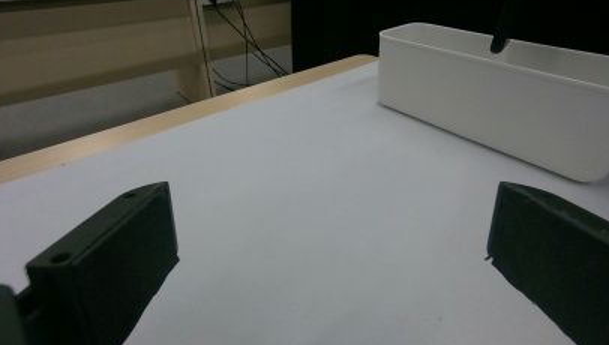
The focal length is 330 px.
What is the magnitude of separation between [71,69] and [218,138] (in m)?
1.33

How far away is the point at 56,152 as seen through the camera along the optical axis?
0.40 metres

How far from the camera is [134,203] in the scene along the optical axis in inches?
3.00

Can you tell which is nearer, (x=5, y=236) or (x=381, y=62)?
(x=5, y=236)

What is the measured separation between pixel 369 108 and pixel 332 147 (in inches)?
4.69

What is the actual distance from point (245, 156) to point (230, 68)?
1923 millimetres

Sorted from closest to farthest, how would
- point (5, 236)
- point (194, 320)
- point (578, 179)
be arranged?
point (194, 320)
point (5, 236)
point (578, 179)

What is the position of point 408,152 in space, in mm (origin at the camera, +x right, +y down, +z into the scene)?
(117, -23, 366)

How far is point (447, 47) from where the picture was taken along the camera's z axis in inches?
17.28

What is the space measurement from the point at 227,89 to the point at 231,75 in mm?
103

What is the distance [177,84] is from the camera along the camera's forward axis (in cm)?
212.3

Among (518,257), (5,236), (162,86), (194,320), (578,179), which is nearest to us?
(518,257)

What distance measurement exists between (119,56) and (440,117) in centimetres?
148.3

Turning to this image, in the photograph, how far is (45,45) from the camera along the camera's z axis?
1.24 meters

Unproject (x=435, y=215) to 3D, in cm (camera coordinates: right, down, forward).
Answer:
(11.5, 3.7, 28.4)

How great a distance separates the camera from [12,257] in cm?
24.6

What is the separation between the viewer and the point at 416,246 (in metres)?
0.26

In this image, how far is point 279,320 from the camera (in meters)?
0.21

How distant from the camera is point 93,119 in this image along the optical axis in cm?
185.6

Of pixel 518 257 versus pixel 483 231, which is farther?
pixel 483 231

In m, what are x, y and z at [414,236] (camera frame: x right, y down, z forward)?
(0.090, 0.052, 0.264)

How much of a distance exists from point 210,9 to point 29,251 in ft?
5.14

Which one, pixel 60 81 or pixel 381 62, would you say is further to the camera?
pixel 60 81
